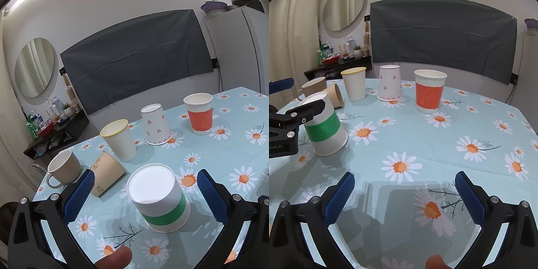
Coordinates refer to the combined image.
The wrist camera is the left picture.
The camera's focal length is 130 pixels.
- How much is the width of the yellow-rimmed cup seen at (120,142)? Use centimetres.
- Close to 5.9cm.
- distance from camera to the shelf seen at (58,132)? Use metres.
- About 0.736m.
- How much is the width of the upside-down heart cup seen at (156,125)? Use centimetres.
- Approximately 6.1cm.
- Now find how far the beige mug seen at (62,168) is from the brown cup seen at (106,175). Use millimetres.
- Somewhere around 142mm.
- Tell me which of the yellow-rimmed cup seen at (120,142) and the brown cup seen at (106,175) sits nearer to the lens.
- It's the brown cup.
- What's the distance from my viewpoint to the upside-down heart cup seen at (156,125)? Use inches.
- Its depth is about 12.2in.
